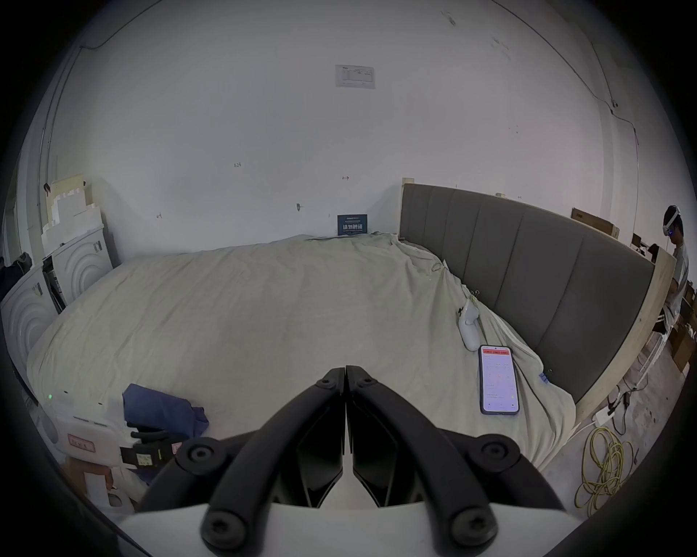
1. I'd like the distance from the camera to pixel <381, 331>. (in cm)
Approximately 44.8 centimeters.
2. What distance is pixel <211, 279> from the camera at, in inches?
Approximately 26.3 inches.
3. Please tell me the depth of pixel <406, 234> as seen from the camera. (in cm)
Approximately 101.2 centimeters.
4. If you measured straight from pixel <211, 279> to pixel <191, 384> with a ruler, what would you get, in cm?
Approximately 47.5 centimeters.
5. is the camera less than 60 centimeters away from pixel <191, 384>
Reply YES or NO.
YES.
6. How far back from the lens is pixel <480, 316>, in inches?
Approximately 17.2 inches.
